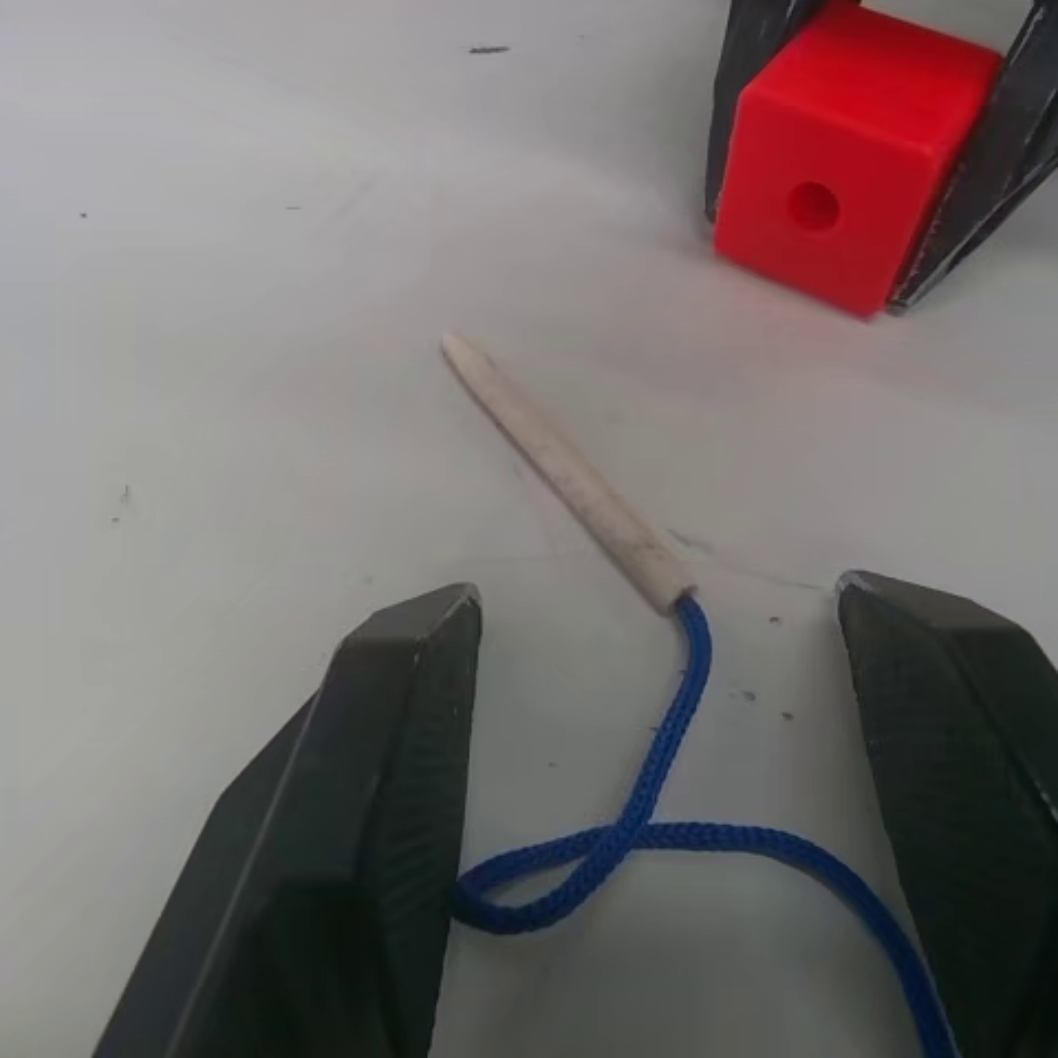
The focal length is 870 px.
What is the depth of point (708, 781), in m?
0.097
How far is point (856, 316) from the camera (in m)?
0.135
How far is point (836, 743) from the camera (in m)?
0.098
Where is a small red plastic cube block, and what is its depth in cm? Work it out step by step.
Position in the image: (856, 120)
Endpoints: (742, 97), (940, 193)
Apparent size = √((940 − 742)² + (193 − 97)²) = 220 px
Actual size ≈ 3.0 cm
Depth = focal length × actual size / apparent size = 870 × 3.0 / 220 = 11.9 cm
